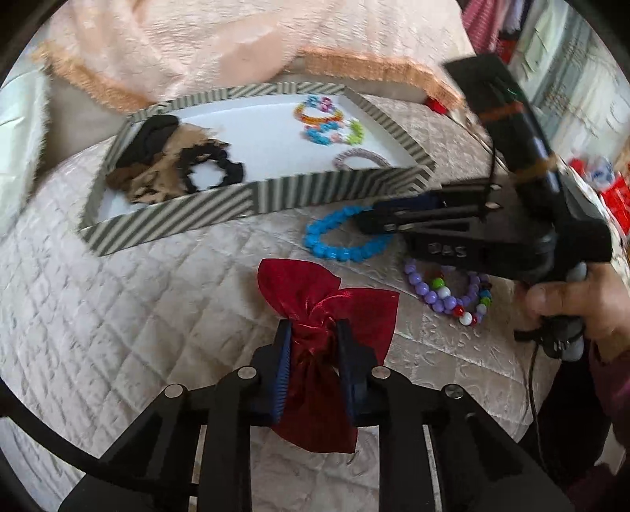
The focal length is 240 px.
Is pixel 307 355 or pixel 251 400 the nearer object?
pixel 251 400

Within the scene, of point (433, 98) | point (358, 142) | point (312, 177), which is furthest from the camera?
point (433, 98)

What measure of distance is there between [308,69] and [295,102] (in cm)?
9.4

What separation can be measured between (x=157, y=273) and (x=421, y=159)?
269 millimetres

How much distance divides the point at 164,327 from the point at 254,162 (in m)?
0.172

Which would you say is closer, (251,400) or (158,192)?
(251,400)

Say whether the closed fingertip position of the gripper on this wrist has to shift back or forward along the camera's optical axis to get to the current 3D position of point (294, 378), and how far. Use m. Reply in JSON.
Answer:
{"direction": "back", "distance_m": 0.025}

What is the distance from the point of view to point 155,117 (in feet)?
0.673

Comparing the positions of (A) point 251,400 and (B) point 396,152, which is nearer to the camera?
(A) point 251,400

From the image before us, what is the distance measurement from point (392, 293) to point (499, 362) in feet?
0.398

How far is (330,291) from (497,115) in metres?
0.124

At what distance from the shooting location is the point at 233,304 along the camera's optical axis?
0.487 ft

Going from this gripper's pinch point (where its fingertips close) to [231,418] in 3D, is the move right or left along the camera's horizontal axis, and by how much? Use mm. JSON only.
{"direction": "left", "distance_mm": 23}

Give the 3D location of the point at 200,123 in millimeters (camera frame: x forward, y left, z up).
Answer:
(256, 153, 188)

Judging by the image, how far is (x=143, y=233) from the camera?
0.498 feet

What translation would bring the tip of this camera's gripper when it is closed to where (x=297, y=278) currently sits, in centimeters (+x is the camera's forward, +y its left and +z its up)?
(0.2, 0.9, 2.7)

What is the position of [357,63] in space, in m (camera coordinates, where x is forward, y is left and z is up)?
(0.324, -0.077, 0.367)

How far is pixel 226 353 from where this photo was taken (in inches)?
5.15

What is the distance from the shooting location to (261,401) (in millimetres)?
67

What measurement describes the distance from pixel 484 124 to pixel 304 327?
12.8 cm

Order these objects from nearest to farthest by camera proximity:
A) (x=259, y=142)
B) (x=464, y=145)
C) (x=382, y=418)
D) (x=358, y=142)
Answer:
1. (x=382, y=418)
2. (x=259, y=142)
3. (x=358, y=142)
4. (x=464, y=145)

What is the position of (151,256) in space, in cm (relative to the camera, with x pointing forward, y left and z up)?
(15.7, 12.7, 0.6)

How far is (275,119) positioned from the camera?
273 mm

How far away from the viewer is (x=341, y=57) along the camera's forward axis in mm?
307

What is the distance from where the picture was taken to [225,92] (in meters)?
0.258

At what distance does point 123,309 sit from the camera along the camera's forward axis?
132mm

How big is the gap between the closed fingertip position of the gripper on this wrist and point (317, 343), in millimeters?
19
